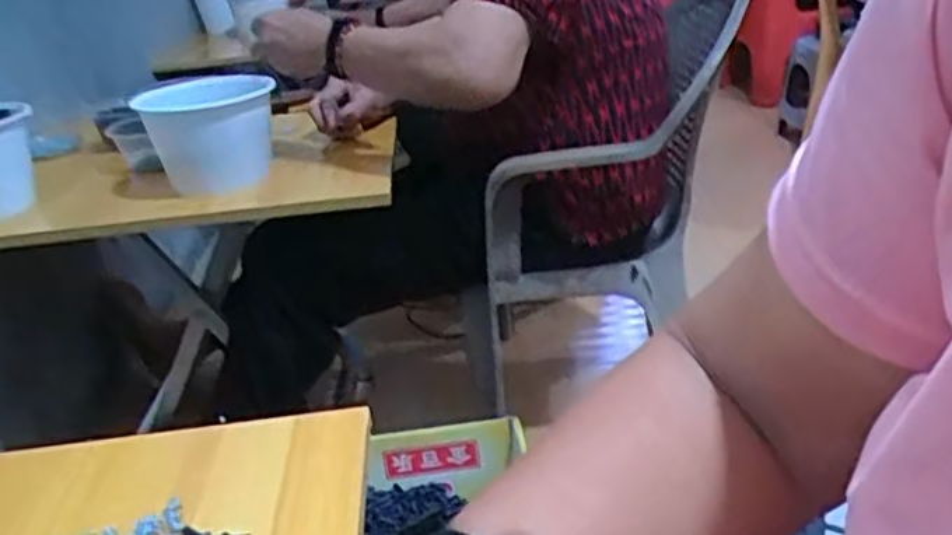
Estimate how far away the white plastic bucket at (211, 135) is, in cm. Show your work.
Edge pixels: (128, 103), (271, 103)
Actual span ≈ 17.3 cm
Span in the image = 271 - 128 = 143 px
Focal length ≈ 840 px
Distance = focal length * actual span / span in the image = 840 * 17.3 / 143 = 101.6 cm
